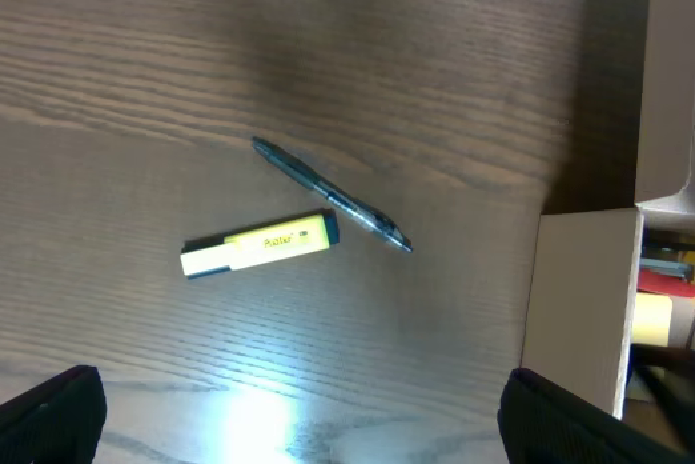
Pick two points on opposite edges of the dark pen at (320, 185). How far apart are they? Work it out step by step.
Real size ~ 14.3 cm
Endpoints: (252, 141), (411, 244)
Apparent size = sqrt((411 - 252)**2 + (244 - 141)**2) = 189 px
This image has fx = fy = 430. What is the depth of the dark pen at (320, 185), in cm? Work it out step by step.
Depth = focal length * real size / apparent size = 430 * 14.3 / 189 = 32.5 cm
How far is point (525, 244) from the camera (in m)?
0.332
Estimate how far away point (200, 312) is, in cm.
33.3
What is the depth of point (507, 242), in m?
0.332
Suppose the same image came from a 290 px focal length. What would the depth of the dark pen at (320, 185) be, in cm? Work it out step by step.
Depth = focal length * real size / apparent size = 290 * 14.3 / 189 = 21.9 cm
